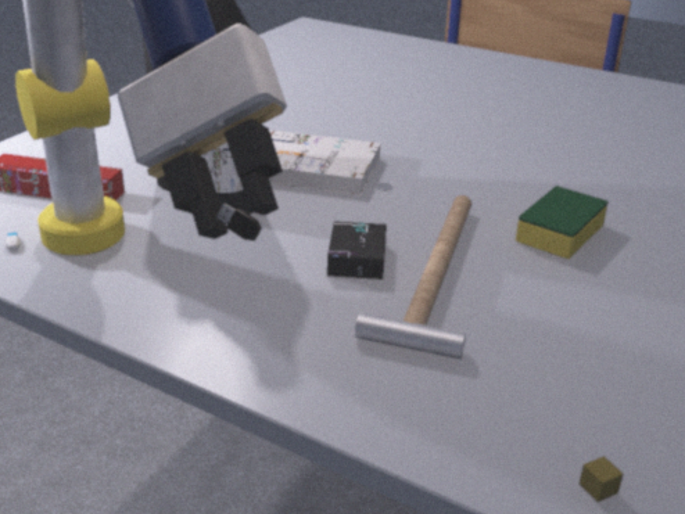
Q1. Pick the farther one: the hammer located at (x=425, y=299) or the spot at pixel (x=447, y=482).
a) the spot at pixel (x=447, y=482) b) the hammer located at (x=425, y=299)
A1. b

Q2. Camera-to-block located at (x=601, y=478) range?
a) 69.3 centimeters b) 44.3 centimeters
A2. a

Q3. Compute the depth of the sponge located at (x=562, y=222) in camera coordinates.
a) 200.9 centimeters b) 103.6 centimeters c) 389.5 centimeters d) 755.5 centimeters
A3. b

